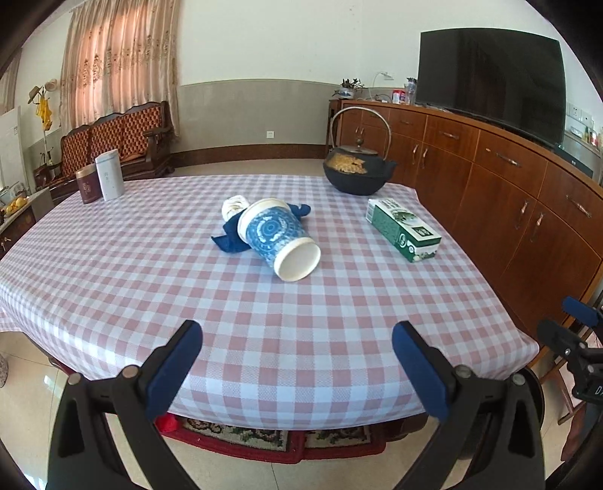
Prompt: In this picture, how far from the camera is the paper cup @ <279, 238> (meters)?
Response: Estimated at 0.229 meters.

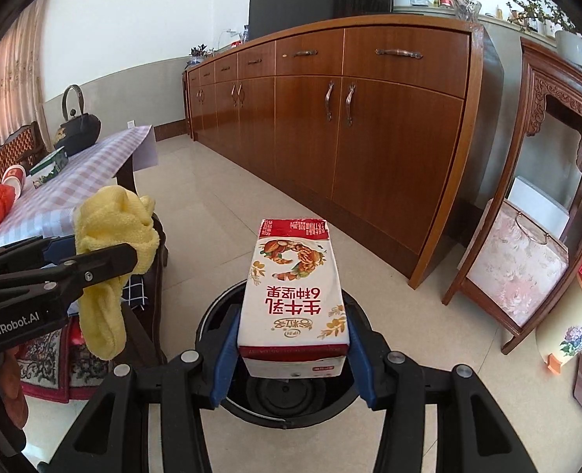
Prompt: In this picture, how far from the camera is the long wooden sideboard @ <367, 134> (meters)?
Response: Estimated at 0.630 meters.

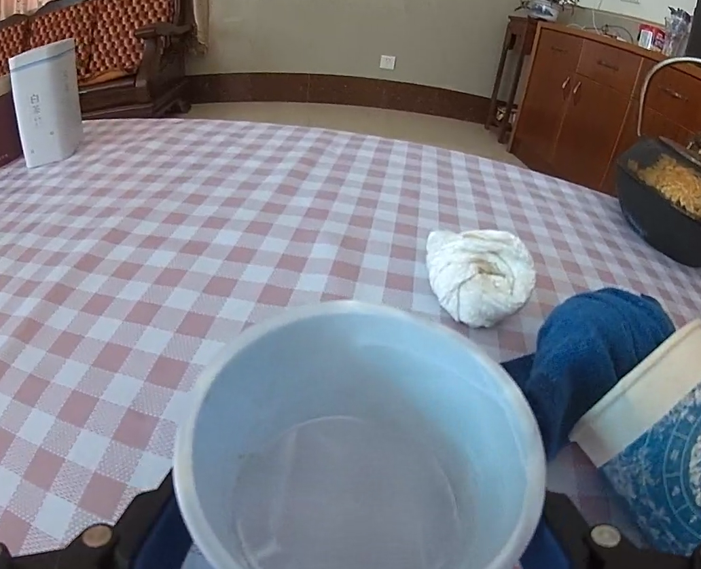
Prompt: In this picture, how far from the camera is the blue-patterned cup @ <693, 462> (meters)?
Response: Estimated at 0.082 meters.

